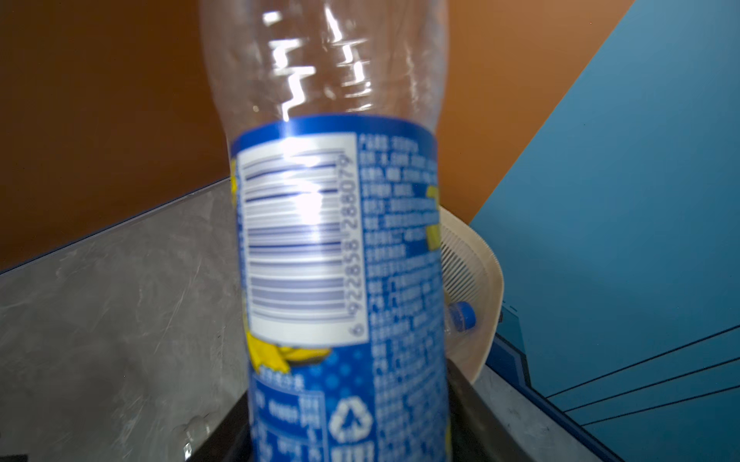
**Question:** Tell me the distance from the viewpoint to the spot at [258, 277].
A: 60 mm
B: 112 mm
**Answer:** A: 60 mm

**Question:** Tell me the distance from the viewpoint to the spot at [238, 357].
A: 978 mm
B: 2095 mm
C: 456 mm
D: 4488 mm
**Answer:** C: 456 mm

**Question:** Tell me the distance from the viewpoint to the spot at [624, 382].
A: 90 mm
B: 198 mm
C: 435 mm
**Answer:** C: 435 mm

